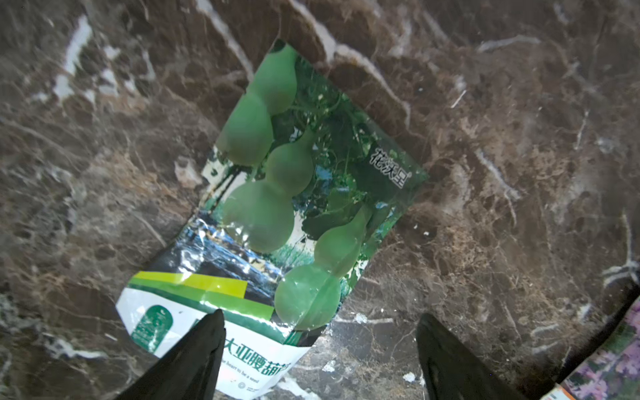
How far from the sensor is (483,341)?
0.552 feet

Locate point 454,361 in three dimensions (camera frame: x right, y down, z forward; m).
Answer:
(0.042, 0.046, 0.069)

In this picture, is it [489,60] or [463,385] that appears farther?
[489,60]

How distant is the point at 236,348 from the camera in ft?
0.449

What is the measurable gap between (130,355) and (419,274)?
0.629 feet

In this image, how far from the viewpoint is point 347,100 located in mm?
124

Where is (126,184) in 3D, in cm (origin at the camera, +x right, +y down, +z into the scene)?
(-10.2, -0.8, 12.0)

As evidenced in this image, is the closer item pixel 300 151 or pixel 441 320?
pixel 300 151

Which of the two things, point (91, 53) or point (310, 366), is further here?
point (310, 366)

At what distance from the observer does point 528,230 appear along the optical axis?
15.7cm

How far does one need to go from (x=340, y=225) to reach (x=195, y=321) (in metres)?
0.099

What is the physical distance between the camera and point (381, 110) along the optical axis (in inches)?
5.17

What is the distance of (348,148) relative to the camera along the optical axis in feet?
0.418

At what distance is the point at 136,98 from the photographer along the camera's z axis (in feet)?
0.369

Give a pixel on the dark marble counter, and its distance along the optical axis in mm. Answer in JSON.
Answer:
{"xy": [502, 173], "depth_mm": 147}

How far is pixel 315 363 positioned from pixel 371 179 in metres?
0.124

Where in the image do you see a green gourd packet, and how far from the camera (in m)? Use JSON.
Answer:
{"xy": [293, 207], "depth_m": 0.129}

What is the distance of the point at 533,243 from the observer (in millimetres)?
159

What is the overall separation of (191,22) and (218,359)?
146 mm
